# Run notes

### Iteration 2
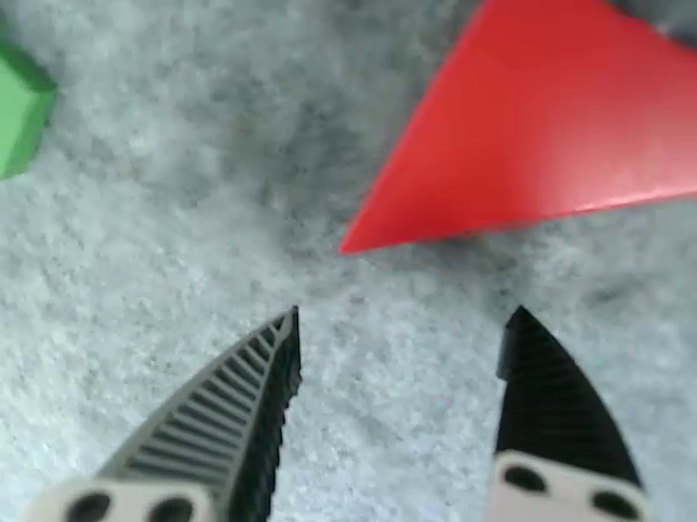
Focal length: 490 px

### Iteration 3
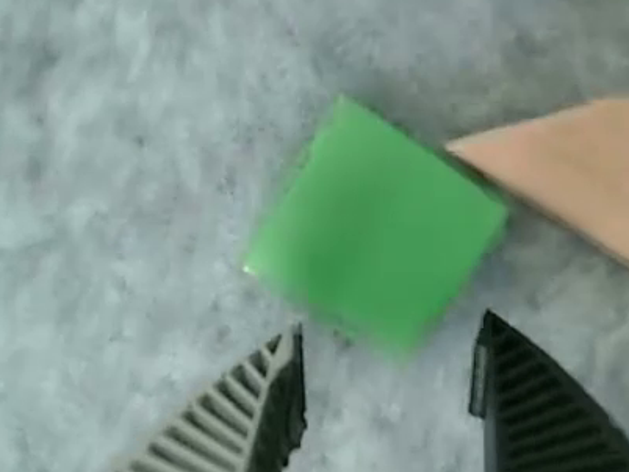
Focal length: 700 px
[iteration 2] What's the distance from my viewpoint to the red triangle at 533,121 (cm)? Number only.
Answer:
9.7
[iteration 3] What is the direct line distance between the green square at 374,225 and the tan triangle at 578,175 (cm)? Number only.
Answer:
3.6
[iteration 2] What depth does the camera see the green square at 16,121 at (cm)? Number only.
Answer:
13.1
